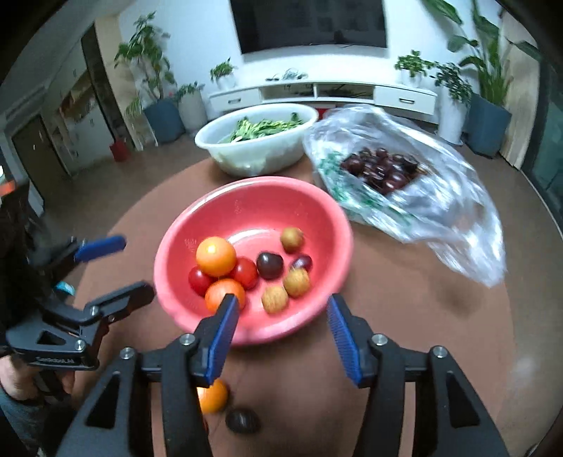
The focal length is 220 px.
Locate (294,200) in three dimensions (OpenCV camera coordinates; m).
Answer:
(0.015, -0.053, 0.252)

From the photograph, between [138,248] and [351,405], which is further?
[138,248]

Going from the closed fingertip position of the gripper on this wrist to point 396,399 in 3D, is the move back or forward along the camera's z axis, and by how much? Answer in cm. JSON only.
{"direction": "back", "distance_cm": 8.3}

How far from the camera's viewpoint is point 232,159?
33.4 cm

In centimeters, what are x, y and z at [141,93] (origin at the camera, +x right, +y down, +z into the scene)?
(-170.5, -183.5, 169.8)

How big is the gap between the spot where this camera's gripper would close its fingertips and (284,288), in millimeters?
77

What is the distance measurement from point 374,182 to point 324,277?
177 mm

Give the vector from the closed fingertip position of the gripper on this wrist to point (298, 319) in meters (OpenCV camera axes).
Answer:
(0.010, 0.016, 0.015)

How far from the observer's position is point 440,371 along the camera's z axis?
0.053 metres

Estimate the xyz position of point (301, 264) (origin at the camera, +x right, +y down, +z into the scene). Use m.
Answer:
(0.020, 0.021, 0.221)

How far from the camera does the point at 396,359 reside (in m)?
0.064

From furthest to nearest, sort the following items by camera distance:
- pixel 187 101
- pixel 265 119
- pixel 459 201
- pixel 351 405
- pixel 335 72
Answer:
pixel 187 101 → pixel 335 72 → pixel 265 119 → pixel 459 201 → pixel 351 405

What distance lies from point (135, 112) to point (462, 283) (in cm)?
314.0

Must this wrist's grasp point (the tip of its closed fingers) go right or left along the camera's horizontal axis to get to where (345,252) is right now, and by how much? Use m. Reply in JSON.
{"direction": "right", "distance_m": 0.052}

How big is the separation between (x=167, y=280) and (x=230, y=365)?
0.334ft

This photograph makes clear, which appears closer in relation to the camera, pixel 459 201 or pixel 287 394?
pixel 287 394

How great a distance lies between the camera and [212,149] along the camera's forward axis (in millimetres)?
326

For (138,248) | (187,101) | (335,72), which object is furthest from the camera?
(187,101)

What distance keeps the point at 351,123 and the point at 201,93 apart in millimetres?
2277

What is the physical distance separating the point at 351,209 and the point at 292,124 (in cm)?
26.5

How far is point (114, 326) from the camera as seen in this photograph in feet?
0.704

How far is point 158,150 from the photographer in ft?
6.716

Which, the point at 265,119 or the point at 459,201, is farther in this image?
the point at 265,119

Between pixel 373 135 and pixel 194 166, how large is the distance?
389 millimetres

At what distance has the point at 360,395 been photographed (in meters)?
0.145

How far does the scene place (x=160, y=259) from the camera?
20.1 cm

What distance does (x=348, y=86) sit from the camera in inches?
58.46
